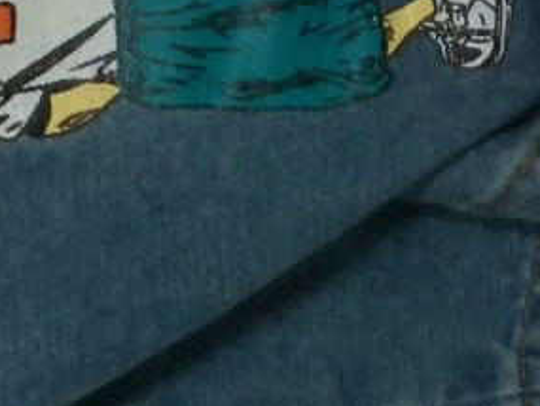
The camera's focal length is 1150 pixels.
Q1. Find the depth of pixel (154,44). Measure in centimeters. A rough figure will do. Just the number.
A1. 24

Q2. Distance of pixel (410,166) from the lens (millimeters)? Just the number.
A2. 232

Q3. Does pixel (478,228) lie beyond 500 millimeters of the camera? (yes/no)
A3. no

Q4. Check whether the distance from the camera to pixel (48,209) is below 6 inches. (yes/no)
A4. no

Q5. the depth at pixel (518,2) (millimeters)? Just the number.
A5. 248

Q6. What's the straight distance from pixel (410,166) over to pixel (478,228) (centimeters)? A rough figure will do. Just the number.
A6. 5

